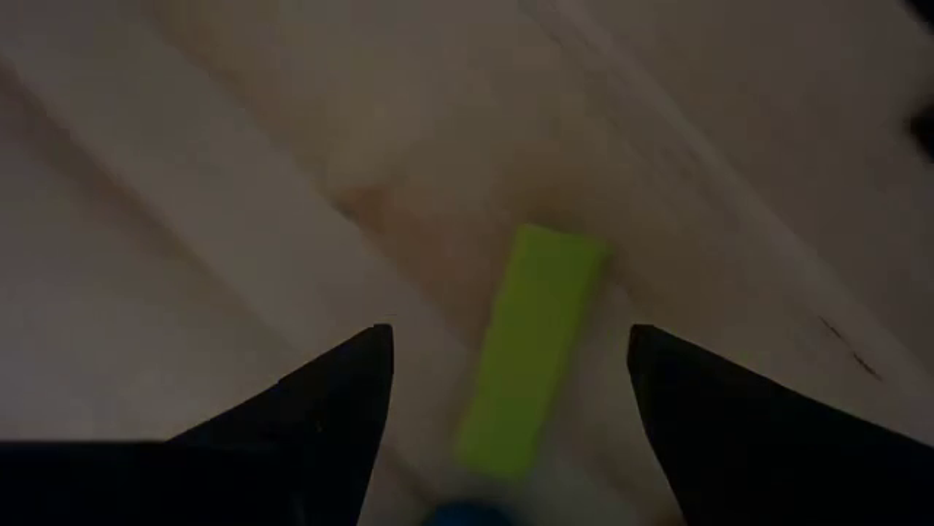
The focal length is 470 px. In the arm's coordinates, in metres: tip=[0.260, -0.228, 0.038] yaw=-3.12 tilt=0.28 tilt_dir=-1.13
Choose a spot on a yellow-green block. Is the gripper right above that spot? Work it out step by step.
Yellow-green block: at (533, 351)
Where the gripper would land: (517, 314)
Gap right in the picture ≈ 0.005 m
Gap up in the picture ≈ -0.012 m
Picture right, in the arm's axes = (cos(yaw), sin(yaw)) = (cos(-3.12), sin(-3.12)) = (-1.000, -0.022)
Picture up, in the arm's axes = (-sin(yaw), cos(yaw)) = (0.022, -1.000)
Move = gap right · picture right + gap up · picture up = 0.005 · (-1.000, -0.022) + (-0.012) · (0.022, -1.000) = (-0.005, 0.012) m
Target = tip + move = (0.260, -0.228) + (-0.005, 0.012) = (0.255, -0.216) m
Length of the move = √((-0.005)² + 0.012²) = 0.013 m
Lined up (within 0.02 m)? 0.013 < 0.02, so yes
